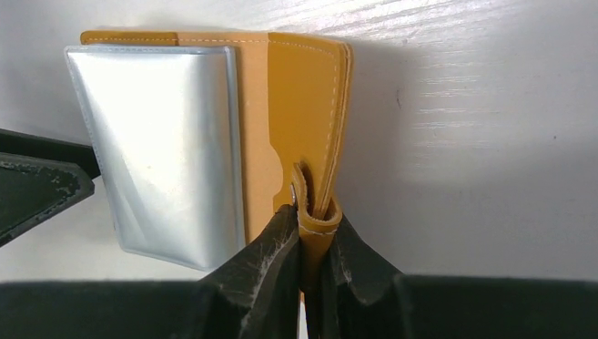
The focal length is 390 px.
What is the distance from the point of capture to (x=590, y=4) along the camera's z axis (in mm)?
100

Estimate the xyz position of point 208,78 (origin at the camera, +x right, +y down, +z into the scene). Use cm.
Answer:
(-3.4, -3.5, 15.2)

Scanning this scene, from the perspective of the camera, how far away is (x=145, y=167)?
17.2cm

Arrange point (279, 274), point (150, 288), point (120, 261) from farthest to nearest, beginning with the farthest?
point (120, 261), point (279, 274), point (150, 288)

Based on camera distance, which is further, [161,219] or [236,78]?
[161,219]

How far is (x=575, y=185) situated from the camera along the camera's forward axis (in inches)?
4.49

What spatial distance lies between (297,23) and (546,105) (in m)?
0.086

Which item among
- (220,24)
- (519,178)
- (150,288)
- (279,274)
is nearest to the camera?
(150,288)

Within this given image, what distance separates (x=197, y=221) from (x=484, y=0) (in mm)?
136

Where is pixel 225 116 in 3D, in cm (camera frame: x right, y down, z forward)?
(-2.9, -2.1, 15.9)

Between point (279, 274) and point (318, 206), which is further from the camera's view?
point (318, 206)

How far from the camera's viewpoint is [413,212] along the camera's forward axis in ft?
0.464

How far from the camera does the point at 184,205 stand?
17.2 centimetres

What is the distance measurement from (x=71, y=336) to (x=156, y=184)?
148mm

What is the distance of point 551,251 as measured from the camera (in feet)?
0.403

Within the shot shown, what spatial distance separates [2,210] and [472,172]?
0.599ft

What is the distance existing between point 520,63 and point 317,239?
0.079 m

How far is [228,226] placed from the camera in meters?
0.174

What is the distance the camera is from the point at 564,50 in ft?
0.347

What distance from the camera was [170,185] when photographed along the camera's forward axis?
171 mm

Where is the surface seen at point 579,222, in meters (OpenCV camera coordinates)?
(0.087, 0.016, 0.116)

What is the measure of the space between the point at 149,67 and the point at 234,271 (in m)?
0.103

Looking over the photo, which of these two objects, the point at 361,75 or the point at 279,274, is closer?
the point at 279,274
